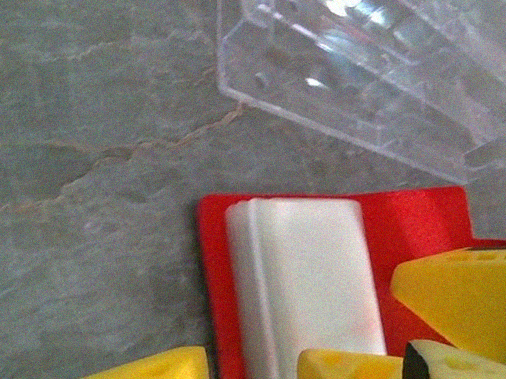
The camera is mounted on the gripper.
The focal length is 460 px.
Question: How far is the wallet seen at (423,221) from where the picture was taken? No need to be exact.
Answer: 24 centimetres

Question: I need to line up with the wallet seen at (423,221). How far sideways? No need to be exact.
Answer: right 6 centimetres

